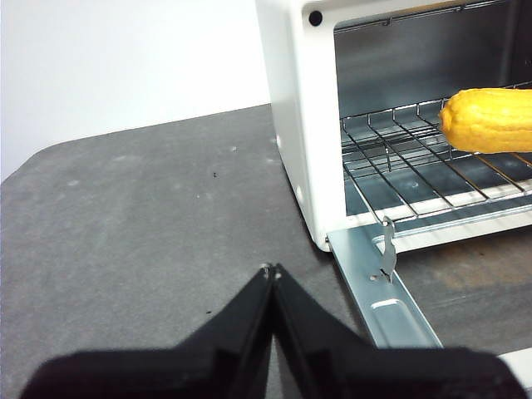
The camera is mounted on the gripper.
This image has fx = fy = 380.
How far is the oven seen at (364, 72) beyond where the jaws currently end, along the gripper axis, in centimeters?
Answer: The remaining forward travel before the fingers are even with the oven seen at (364, 72) is 35.5cm.
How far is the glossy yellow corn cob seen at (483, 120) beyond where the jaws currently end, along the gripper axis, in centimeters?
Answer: The remaining forward travel before the fingers are even with the glossy yellow corn cob seen at (483, 120) is 15.2cm.
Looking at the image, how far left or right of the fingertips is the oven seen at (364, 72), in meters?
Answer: The side offset from the fingertips to the oven seen at (364, 72) works out to 0.105m right.
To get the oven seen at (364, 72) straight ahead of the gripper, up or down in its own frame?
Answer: For pointing at the oven seen at (364, 72), the required vertical shift in the tool frame is up.
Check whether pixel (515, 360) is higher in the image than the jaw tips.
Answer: No.
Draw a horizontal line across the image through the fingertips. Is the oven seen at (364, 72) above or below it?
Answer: The oven seen at (364, 72) appears above the fingertips in the image.
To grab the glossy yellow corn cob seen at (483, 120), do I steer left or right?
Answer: Relative to the end effector, the glossy yellow corn cob seen at (483, 120) falls on the right.
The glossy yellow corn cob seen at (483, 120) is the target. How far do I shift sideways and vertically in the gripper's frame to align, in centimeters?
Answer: In gripper coordinates, pointing the fingers straight at the glossy yellow corn cob seen at (483, 120) calls for a shift of 14.0cm right and 3.2cm up.
